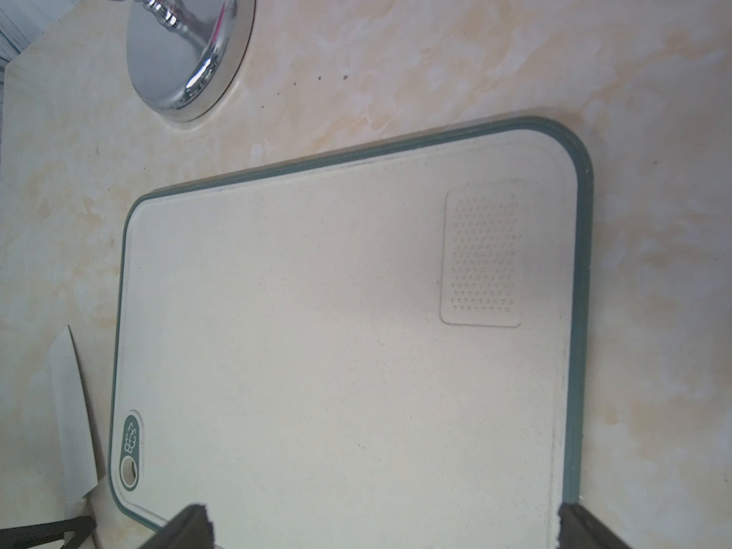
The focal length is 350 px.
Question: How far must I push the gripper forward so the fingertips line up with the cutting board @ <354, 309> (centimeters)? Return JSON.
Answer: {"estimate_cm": 13.8}

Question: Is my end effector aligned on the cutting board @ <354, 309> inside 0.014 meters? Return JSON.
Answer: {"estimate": false}

